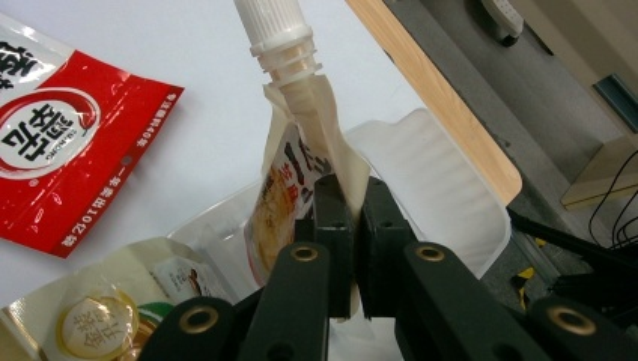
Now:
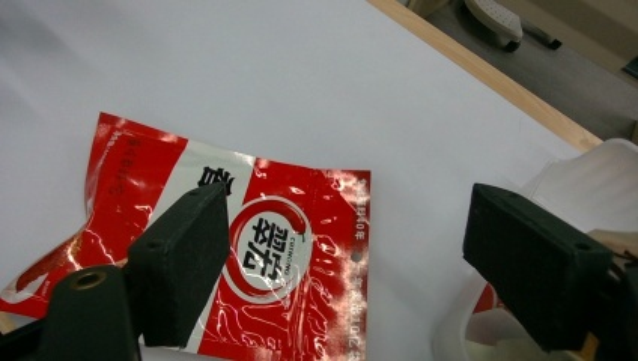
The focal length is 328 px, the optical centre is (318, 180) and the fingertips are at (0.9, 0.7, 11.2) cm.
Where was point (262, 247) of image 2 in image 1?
[34, 130]
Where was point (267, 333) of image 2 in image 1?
out of view
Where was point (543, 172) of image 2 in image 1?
[361, 127]
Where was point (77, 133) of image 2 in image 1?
out of view
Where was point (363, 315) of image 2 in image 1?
[102, 209]
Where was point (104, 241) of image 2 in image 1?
out of view
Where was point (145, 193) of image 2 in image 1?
out of view
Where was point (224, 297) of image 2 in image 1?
out of view
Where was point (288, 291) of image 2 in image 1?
[41, 174]
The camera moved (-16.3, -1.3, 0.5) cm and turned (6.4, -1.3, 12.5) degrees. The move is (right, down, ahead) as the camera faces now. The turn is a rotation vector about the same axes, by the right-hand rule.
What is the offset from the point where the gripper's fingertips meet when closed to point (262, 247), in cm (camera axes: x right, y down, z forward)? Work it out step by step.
Same point in image 1: (34, 130)
Lens distortion: small
Without the rotation = (34, 130) rotated by (-6.4, 1.3, -12.5) degrees = (47, 228)
Disparity in x = 47 - 262 = -215 px
Pixels from centre = 47 - 318 = -271 px
Depth = (focal length * move right - pixels from centre * move ahead) / disparity = (328 * (-16.3) - (-271) * 0.5) / (-215) = (-5346.4 - (-135.5)) / (-215) = -5210.9 / (-215) = 24.2 cm
Right of the camera = (x - centre x) * depth / focal length = (262 - 318) * 24.2 / 328 = -4.1 cm
Down from the camera = (y - centre y) * depth / focal length = (247 - 180) * 24.2 / 328 = 4.9 cm
From the fingertips = (right, down, depth) - fingertips = (-4.1, 4.9, 24.2) - (0.9, 0.7, 11.2) = (-5.0, 4.2, 13.0) cm
Between the fingers? no
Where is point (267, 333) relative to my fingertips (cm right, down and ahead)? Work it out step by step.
Same point in image 1: out of view, so can't triangulate
Depth: about 20.7 cm
Right of the camera = (x - centre x) * depth / focal length = (267 - 318) * 20.7 / 328 = -3.2 cm
Down from the camera = (y - centre y) * depth / focal length = (333 - 180) * 20.7 / 328 = 9.7 cm
From the fingertips = (right, down, depth) - fingertips = (-3.2, 9.7, 20.7) - (0.9, 0.7, 11.2) = (-4.1, 9.0, 9.5) cm
Between the fingers? no
